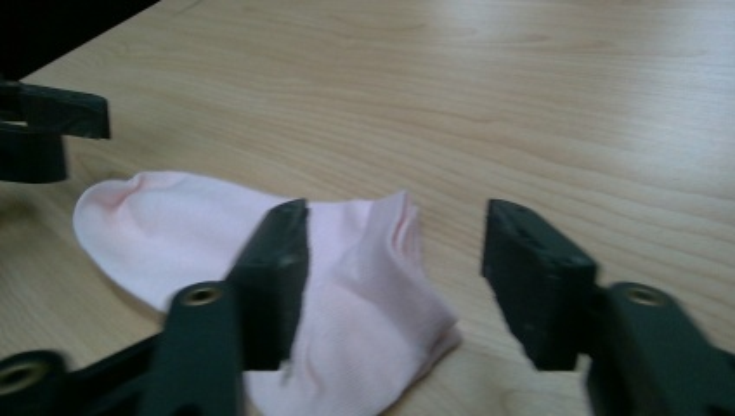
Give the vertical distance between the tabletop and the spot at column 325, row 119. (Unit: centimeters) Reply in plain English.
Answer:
Its height is 0.0 cm.
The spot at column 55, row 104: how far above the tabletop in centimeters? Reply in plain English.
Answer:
It's 5.7 cm up.
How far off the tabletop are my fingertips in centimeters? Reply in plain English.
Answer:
The drop is 4.7 cm.
